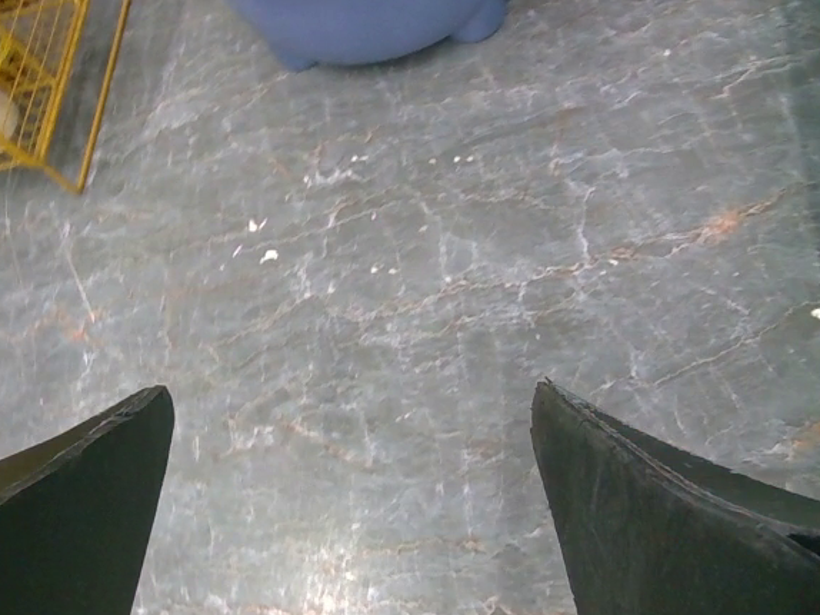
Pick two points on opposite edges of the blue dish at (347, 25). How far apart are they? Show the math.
Actual size ≈ 14.3 cm
Opposite edges: (253, 27), (499, 27)
Size in the image = 499 - 253 = 246 px
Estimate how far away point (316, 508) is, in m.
0.298
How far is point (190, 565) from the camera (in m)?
0.308
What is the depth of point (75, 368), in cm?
37.5
